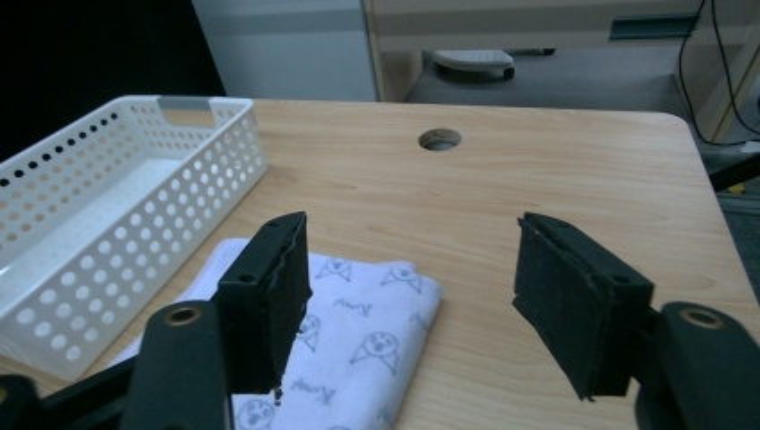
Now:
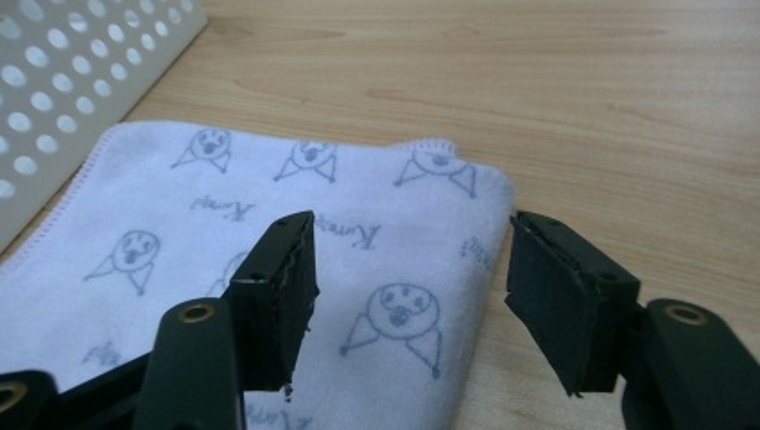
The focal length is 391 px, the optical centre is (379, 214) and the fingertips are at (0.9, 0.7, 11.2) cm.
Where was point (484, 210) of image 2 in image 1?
[425, 300]
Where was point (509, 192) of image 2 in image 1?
[439, 292]
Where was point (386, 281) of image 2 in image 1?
[373, 331]
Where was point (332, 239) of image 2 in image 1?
[347, 310]
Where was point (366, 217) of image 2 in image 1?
[365, 300]
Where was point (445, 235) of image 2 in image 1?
[403, 310]
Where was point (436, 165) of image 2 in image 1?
[402, 275]
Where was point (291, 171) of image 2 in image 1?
[325, 273]
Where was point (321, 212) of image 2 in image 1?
[342, 296]
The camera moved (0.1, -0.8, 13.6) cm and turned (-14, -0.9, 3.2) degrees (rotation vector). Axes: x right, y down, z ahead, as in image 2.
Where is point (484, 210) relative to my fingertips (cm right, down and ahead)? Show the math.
In image 1: (425, 300)
Lens distortion: small
Corrected for the turn = (425, 300) rotated by (14, 0.9, -3.2) degrees = (432, 200)
Parallax in x = 432 − 484 = -52 px
Pixels from centre = 432 − 379 = 53 px
Depth = (focal length × move right − pixels from centre × move ahead) ÷ parallax = (391 × 0.1 − 53 × 13.6) ÷ (-52) = (39.1 − 720.8) ÷ (-52) = -681.7 ÷ (-52) = 13.1 cm
Right of the camera = (x − centre x) × depth ÷ focal length = (484 − 379) × 13.1 ÷ 391 = 3.5 cm
Down from the camera = (y − centre y) × depth ÷ focal length = (210 − 214) × 13.1 ÷ 391 = -0.1 cm
Offset = (right, down, depth) − fingertips = (3.5, -0.1, 13.1) − (0.9, 0.7, 11.2) = (2.6, -0.8, 1.9) cm
Between the fingers? no
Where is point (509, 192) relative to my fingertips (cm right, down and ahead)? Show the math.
In image 1: (439, 292)
Lens distortion: small
Corrected for the turn = (439, 292) rotated by (14, 0.9, -3.2) degrees = (446, 192)
Parallax in x = 446 − 509 = -63 px
Pixels from centre = 446 − 379 = 67 px
Depth = (focal length × move right − pixels from centre × move ahead) ÷ parallax = (391 × 0.1 − 67 × 13.6) ÷ (-63) = (39.1 − 911.2) ÷ (-63) = -872.1 ÷ (-63) = 13.8 cm
Right of the camera = (x − centre x) × depth ÷ focal length = (509 − 379) × 13.8 ÷ 391 = 4.6 cm
Down from the camera = (y − centre y) × depth ÷ focal length = (192 − 214) × 13.8 ÷ 391 = -0.8 cm
Offset = (right, down, depth) − fingertips = (4.6, -0.8, 13.8) − (0.9, 0.7, 11.2) = (3.7, -1.5, 2.6) cm
Between the fingers? no
